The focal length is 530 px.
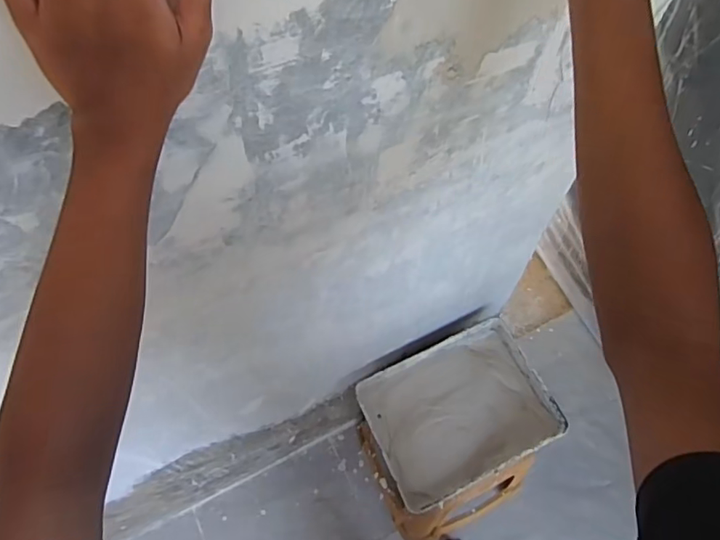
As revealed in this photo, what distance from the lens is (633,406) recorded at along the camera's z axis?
13.55 inches

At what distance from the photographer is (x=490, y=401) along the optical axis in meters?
1.101

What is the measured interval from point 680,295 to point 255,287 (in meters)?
0.458

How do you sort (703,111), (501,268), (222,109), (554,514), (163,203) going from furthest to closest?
(554,514) > (501,268) > (703,111) > (163,203) > (222,109)

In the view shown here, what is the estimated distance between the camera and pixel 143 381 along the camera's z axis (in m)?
0.724

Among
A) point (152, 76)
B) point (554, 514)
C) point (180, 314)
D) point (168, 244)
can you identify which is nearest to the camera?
point (152, 76)

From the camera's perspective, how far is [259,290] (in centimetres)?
65.8

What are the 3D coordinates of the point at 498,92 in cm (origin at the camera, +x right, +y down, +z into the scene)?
(14.5, -18.6, 54.8)

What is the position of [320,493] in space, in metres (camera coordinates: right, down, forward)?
(-0.102, 0.602, 1.451)

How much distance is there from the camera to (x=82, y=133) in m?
0.342

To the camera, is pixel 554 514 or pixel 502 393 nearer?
pixel 502 393

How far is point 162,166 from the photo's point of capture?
17.25 inches

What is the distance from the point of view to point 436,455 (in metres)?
1.002

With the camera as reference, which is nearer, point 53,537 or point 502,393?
point 53,537

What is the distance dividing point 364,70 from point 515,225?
0.484 metres

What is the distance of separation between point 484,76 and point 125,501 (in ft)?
3.492

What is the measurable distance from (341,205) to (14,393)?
1.123 feet

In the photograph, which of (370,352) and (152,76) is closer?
(152,76)

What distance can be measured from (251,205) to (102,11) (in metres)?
0.251

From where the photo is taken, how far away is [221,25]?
1.191 feet

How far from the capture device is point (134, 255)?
37.2 centimetres

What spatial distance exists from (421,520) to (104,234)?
4.066 feet

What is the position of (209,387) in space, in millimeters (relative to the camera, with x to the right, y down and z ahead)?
(-236, 187, 866)
